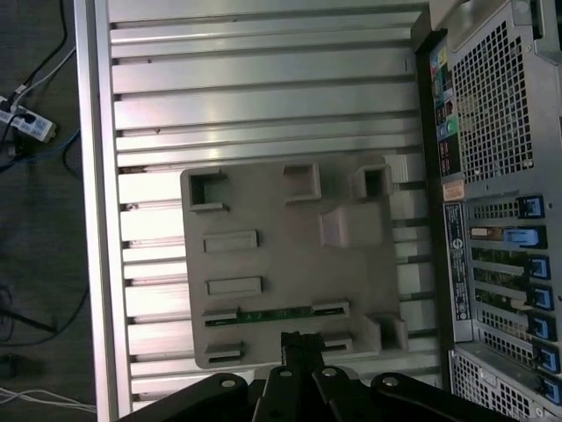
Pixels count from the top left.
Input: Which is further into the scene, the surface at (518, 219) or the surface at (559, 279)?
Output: surface at (518, 219)
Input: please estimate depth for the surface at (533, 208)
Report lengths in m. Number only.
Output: 0.231
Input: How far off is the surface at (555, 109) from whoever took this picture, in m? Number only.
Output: 0.211
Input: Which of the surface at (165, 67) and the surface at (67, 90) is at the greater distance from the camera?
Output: surface at (67, 90)
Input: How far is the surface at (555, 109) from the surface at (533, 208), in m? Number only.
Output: 0.064
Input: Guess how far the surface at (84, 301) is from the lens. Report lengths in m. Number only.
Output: 1.173
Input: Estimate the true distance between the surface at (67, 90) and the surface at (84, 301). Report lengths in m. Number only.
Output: 0.741
